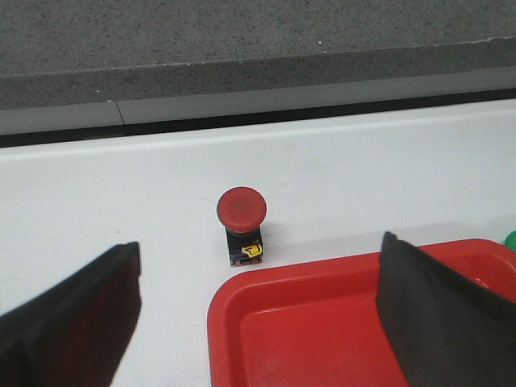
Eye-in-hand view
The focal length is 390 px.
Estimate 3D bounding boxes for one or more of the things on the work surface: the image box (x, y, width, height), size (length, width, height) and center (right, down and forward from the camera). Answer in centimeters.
- small bottle with red cap: [217, 187, 50, 78], [4.0, 3.6, 7.5], [-1.3, 3.3, 33.2] cm

